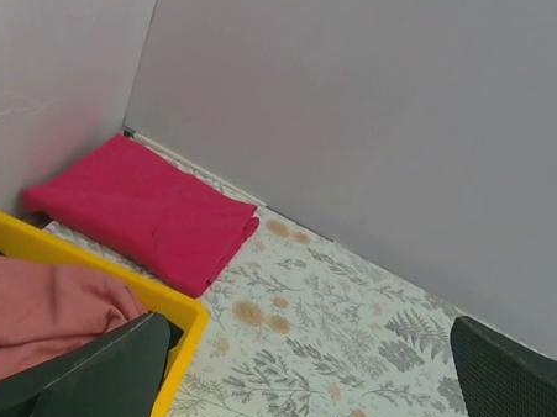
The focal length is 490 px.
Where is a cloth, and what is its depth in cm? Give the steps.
Position in the image: (124, 195)
Endpoints: (70, 169), (232, 256)
Span in pixels = sqrt((232 - 70)^2 + (256 - 169)^2) = 184 px
Physical span: about 22.0 cm
Distance from the camera = focal length * physical span / span in pixels = 490 * 22.0 / 184 = 58.6 cm
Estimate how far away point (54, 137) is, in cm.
55.1
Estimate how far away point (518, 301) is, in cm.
84.1
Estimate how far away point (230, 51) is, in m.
0.677
